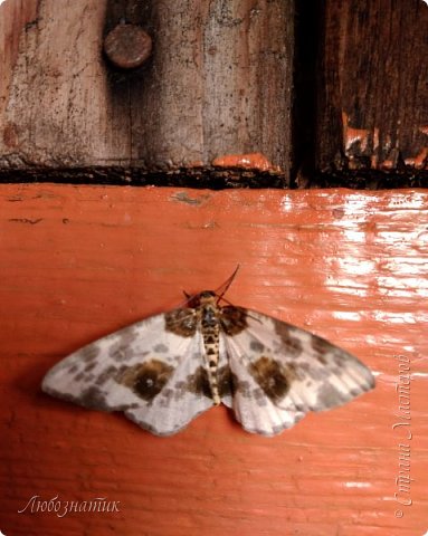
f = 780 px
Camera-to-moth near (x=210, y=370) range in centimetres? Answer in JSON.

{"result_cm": 11.3}

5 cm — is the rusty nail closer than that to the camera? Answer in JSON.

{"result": false}

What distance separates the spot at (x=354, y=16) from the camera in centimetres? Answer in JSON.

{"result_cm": 10.8}

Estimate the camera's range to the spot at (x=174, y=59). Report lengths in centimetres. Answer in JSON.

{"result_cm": 11.0}

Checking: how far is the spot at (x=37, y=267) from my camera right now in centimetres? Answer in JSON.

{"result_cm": 11.4}

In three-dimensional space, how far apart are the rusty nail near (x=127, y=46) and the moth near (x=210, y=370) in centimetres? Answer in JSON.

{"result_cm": 4.8}

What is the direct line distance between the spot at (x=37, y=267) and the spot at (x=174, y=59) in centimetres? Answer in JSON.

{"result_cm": 3.6}

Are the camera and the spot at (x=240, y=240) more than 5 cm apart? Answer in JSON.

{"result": true}

